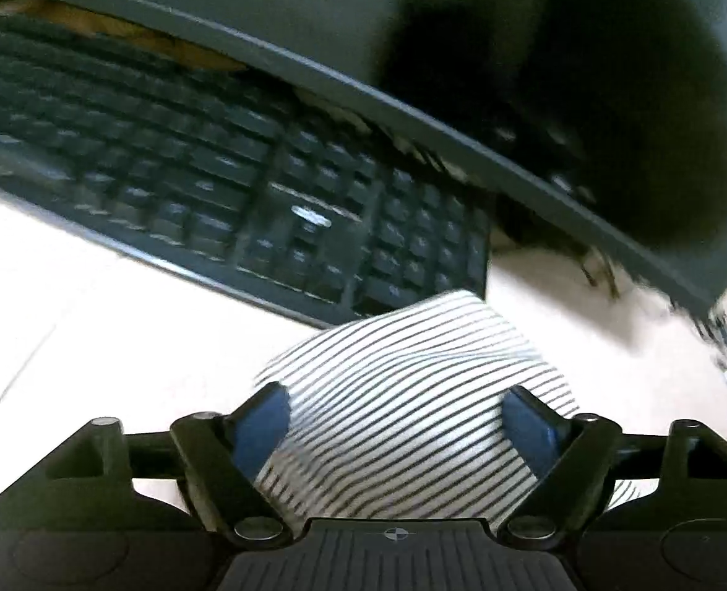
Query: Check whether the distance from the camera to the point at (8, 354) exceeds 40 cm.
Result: no
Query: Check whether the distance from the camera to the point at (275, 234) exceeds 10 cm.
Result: yes
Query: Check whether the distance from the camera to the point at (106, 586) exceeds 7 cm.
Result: no
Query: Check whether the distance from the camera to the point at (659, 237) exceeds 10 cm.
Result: yes
